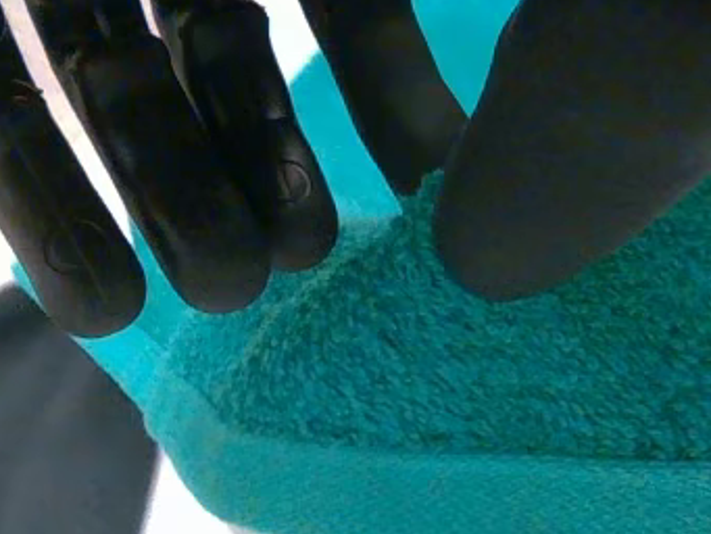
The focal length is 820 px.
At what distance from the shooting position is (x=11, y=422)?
0.33 m

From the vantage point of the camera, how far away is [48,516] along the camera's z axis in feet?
0.95

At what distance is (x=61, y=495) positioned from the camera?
0.29 metres

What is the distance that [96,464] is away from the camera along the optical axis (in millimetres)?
301

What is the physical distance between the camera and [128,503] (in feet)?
0.95

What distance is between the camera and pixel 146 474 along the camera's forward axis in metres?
0.30

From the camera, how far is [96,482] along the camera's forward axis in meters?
0.29
